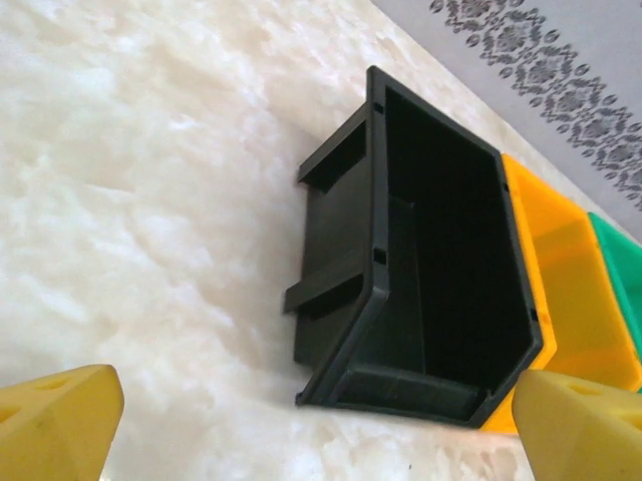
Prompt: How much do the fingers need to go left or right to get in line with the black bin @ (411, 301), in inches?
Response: Estimate: 2.6 inches to the right.

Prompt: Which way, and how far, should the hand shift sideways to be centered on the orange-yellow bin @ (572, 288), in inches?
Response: It's 8.1 inches to the right.

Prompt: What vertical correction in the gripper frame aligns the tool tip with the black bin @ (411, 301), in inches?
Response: It's 3.4 inches down in the gripper's frame.

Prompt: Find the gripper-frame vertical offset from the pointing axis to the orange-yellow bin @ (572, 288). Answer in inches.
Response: Move 3.9 inches down.

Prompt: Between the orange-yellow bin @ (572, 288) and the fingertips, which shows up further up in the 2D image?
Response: In the 2D image, the orange-yellow bin @ (572, 288) appears further up.

